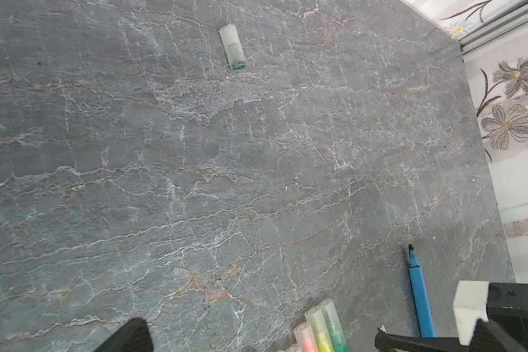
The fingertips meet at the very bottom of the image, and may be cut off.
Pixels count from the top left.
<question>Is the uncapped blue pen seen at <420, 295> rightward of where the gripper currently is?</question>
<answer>Yes</answer>
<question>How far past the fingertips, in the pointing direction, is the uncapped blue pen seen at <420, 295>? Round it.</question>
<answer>21 cm</answer>
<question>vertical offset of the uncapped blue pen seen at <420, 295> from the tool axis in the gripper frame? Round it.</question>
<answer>22 cm down</answer>
